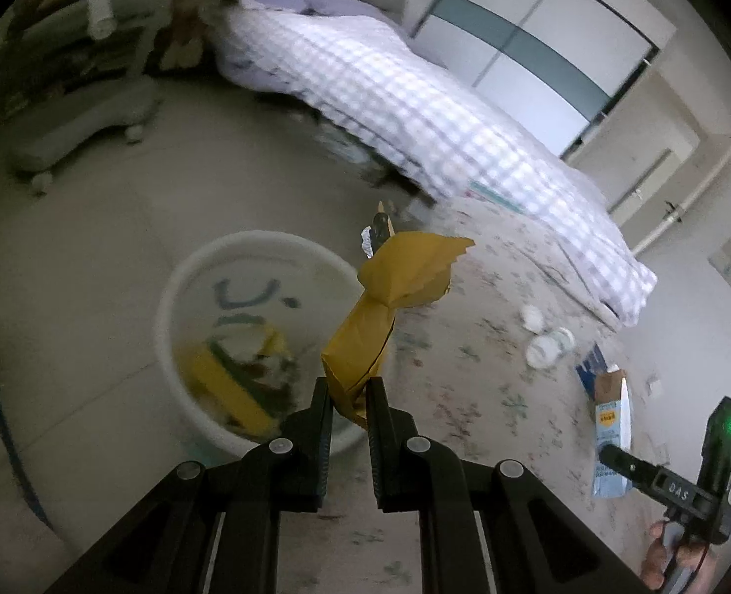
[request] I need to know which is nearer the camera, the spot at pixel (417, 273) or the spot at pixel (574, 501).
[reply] The spot at pixel (417, 273).
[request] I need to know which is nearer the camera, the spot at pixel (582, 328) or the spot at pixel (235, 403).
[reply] The spot at pixel (235, 403).
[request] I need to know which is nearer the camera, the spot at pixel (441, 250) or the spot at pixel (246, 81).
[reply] The spot at pixel (441, 250).
